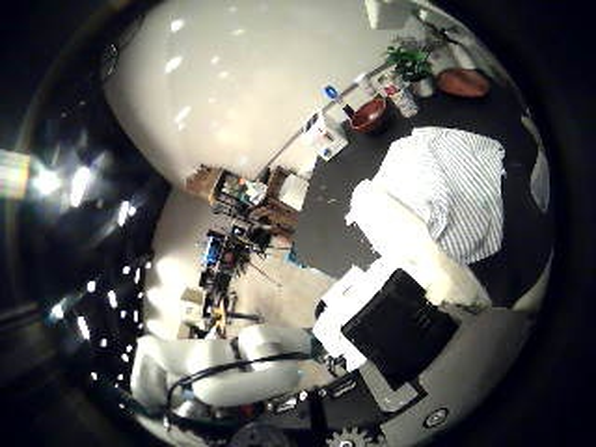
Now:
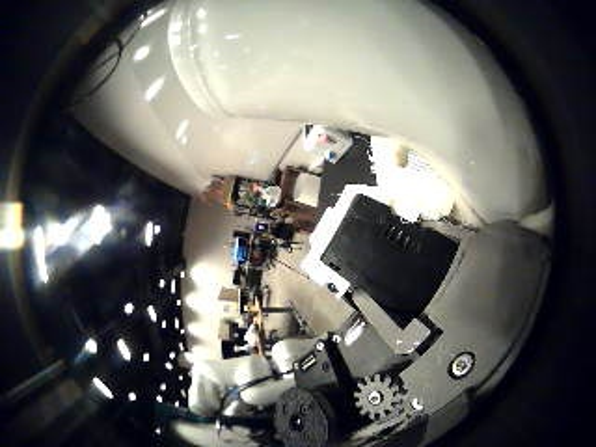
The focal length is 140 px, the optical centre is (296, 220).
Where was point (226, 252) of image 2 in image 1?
[197, 250]
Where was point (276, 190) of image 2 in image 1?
[262, 187]
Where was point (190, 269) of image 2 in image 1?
[158, 261]
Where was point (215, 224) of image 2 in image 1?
[190, 219]
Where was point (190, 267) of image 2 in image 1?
[158, 259]
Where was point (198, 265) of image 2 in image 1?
[166, 259]
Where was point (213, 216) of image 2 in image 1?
[190, 211]
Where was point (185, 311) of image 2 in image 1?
[145, 306]
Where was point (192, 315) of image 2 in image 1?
[153, 311]
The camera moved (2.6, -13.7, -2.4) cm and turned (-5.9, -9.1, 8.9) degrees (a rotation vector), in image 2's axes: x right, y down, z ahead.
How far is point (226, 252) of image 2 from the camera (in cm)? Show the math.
Same point in image 1: (197, 250)
Lens distortion: too large to triangulate
Depth by eye ≈ 547.5 cm
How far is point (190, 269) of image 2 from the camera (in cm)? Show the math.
Same point in image 1: (158, 261)
Lens distortion: too large to triangulate
Depth by eye ≈ 494.9 cm
